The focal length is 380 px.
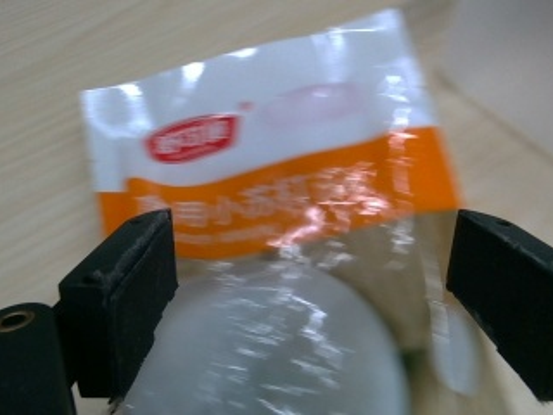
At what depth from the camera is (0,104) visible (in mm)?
225

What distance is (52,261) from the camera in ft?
0.57

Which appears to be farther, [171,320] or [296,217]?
[296,217]

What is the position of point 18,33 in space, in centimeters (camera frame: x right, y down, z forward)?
(-18.1, -12.2, 26.1)

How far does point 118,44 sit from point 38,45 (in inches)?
2.19

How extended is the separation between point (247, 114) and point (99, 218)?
0.09m

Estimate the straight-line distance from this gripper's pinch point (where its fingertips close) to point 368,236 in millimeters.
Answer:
42

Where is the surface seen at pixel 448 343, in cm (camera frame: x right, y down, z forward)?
(6.1, 4.8, 13.2)

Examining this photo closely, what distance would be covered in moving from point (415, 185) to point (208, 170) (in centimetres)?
8.9

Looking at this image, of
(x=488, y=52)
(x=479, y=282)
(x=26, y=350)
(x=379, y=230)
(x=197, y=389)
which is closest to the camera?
(x=26, y=350)

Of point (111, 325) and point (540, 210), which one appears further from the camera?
point (540, 210)

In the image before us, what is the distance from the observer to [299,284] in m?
0.14

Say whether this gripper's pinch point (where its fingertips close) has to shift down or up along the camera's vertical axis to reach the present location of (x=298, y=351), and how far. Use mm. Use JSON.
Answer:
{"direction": "down", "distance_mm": 42}

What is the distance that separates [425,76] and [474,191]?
0.08m

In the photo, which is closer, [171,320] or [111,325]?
[111,325]

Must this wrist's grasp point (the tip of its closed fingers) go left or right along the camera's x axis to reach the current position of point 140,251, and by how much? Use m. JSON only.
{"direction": "left", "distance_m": 0.039}

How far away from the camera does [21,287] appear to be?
168 millimetres

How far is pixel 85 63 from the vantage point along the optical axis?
242mm

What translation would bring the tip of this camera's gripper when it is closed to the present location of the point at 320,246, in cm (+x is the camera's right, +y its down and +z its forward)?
(0.6, 0.9, 3.4)

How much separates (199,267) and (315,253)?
4.5cm

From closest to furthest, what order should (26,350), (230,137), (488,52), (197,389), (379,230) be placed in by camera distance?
(26,350)
(197,389)
(379,230)
(230,137)
(488,52)

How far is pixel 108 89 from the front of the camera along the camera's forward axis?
18.7cm

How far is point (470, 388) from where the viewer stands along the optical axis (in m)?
0.13

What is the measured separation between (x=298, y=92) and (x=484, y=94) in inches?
4.51

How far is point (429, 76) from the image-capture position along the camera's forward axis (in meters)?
0.22

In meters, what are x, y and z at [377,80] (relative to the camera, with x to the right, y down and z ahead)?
(0.046, -0.058, 0.171)

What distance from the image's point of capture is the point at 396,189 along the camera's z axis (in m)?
0.15
